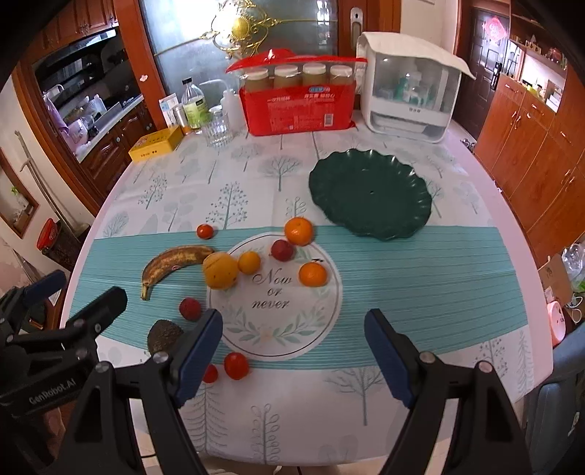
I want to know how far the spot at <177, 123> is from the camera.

58.8 centimetres.

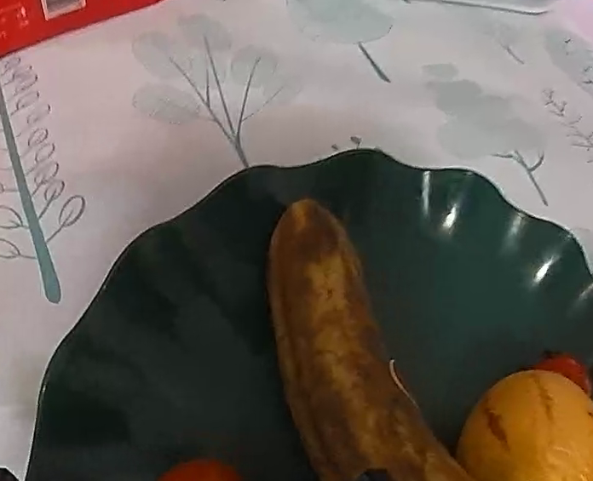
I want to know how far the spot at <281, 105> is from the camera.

24.2 centimetres.

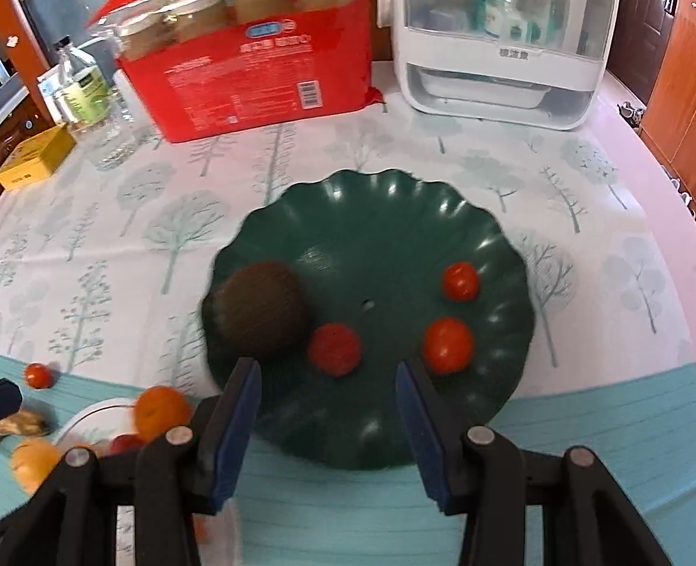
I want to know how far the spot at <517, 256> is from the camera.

24.9 centimetres.

